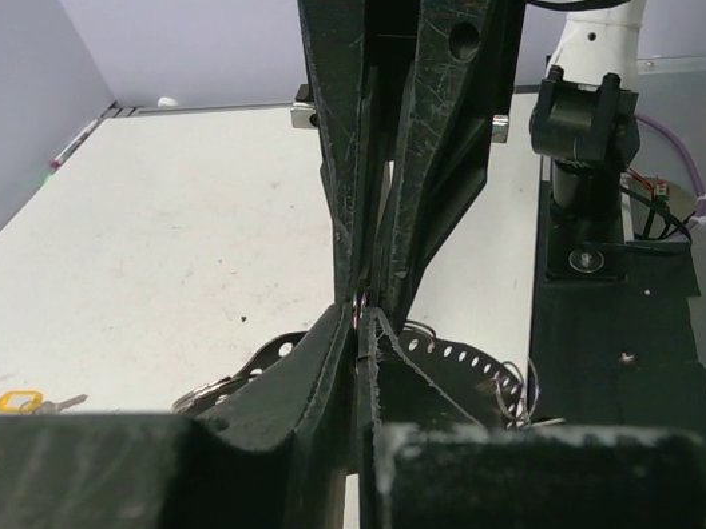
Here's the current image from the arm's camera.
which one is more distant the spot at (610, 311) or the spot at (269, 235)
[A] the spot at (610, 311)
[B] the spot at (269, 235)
B
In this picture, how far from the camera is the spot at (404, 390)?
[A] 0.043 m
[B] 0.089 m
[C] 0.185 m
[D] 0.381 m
B
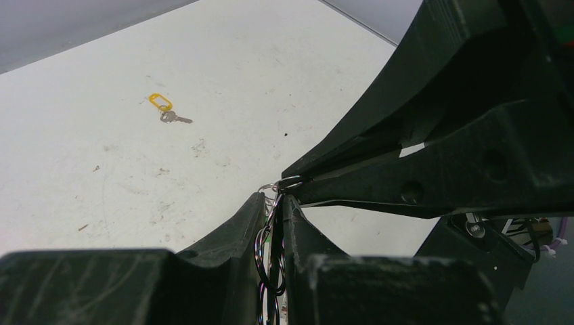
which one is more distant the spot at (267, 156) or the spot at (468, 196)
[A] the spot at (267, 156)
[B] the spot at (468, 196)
A
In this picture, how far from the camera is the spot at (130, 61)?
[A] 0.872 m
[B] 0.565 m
B
